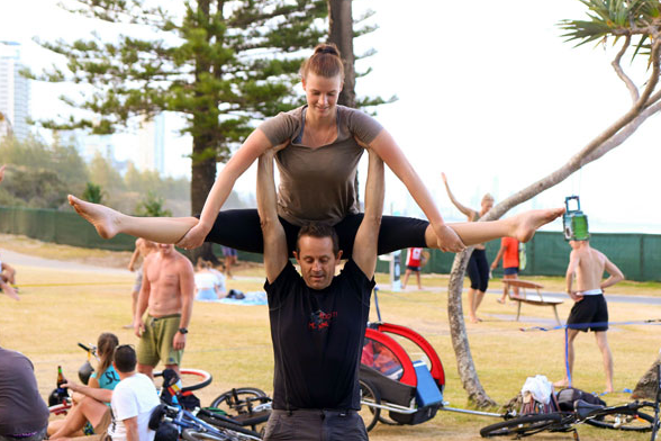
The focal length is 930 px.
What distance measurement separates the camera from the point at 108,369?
7593 millimetres

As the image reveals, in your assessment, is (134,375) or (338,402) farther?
(134,375)

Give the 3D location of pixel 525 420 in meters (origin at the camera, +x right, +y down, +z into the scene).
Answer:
(1.72, 1.76, 8.27)

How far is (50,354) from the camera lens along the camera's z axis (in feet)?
42.4

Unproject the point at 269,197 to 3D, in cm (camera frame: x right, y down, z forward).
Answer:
(-28, -10, 420)

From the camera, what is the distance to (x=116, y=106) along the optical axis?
97.0 ft

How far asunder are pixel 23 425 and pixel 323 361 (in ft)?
10.8

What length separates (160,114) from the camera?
3045 cm

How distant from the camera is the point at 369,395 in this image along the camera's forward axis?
28.5ft

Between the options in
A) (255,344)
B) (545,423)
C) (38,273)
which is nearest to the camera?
(545,423)

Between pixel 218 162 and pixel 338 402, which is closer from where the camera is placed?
pixel 338 402

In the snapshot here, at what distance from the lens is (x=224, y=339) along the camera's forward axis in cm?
1499

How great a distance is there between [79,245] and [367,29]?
18.7 m

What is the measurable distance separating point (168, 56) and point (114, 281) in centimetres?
765

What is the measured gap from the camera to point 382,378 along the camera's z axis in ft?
28.1

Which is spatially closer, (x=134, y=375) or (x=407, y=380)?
(x=134, y=375)

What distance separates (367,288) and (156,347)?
5.20 meters

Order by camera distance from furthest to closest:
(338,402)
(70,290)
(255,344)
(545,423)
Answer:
(70,290) > (255,344) > (545,423) > (338,402)

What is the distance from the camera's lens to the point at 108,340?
24.8 feet

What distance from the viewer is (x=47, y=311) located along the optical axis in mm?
18051

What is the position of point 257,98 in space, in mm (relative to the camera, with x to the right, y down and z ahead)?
(-2256, -3794, 29024)

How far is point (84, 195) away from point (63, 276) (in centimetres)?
1742

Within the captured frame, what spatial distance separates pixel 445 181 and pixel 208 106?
19251 mm
